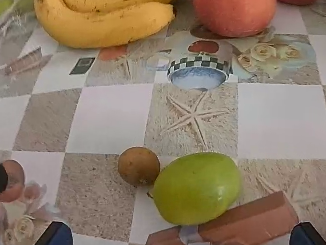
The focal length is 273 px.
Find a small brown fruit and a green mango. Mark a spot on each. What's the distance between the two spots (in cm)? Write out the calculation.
Small brown fruit: pixel (138, 166), depth ≈ 16.2 cm
Green mango: pixel (197, 188), depth ≈ 13.7 cm
Difference in the image plane ≈ 3.5 cm
Depth difference = 16.2 − 13.7 = 2.5 cm
Total distance = √(difference in the image plane² + depth difference²) = √(3.5² + 2.5²) = 4.3 cm
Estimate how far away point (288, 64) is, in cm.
19.8
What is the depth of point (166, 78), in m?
0.213
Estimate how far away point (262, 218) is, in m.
0.156
